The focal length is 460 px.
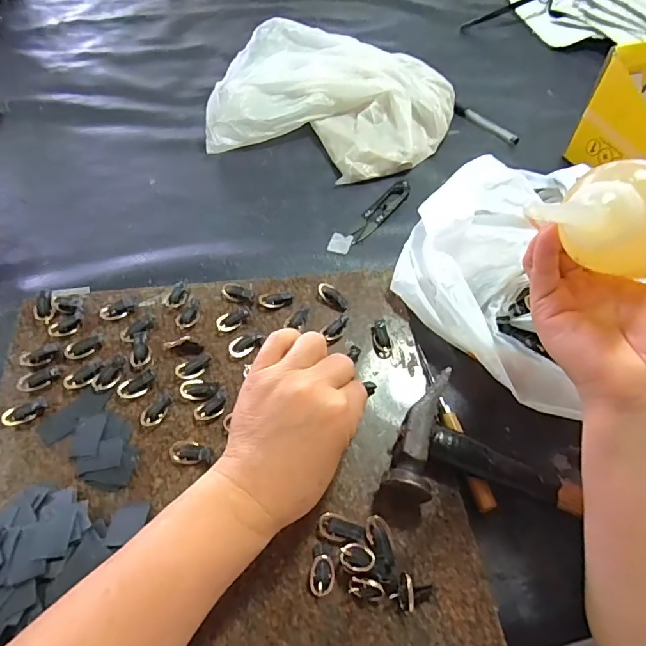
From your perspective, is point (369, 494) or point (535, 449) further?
point (535, 449)

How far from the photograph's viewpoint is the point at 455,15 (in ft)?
2.50

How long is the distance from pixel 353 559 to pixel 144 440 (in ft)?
0.49

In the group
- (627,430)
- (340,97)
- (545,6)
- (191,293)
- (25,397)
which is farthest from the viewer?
(545,6)

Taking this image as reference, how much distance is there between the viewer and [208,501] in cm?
21.6

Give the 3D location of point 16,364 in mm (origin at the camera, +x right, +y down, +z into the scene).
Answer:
(-216, 30, 321)

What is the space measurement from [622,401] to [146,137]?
52.5 cm

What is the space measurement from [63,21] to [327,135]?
0.51 meters

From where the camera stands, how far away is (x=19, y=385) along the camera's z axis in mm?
309

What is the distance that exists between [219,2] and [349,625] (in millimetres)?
871

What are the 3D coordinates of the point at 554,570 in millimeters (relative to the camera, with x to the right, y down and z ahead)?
(140, 150, 276)

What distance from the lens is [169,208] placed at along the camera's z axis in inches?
17.76

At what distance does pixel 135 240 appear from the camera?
42.3 centimetres

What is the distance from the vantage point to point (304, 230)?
1.434 feet

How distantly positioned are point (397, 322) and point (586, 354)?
143 millimetres

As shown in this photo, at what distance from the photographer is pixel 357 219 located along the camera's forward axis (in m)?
0.45

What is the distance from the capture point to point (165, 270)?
39.6 cm

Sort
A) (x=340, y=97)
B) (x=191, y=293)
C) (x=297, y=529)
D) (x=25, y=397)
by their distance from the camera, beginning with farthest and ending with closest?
(x=340, y=97)
(x=191, y=293)
(x=25, y=397)
(x=297, y=529)

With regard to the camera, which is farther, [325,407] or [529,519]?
[529,519]

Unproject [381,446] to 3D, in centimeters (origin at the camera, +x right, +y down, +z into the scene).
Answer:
(3.8, 8.1, 29.9)

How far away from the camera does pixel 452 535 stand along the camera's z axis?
27.2 cm

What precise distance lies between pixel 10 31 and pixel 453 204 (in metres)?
0.72

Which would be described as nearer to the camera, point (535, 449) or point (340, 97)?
point (535, 449)
